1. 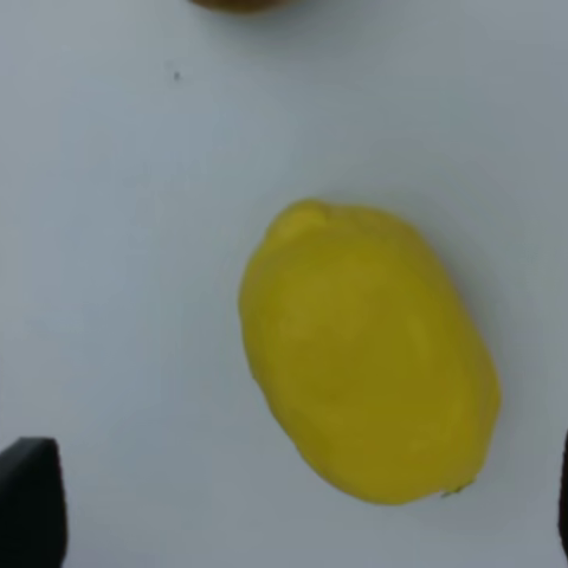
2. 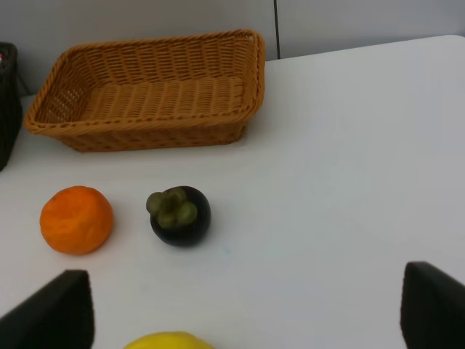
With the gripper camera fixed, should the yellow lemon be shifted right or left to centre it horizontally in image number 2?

right

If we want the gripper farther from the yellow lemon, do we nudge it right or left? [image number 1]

left

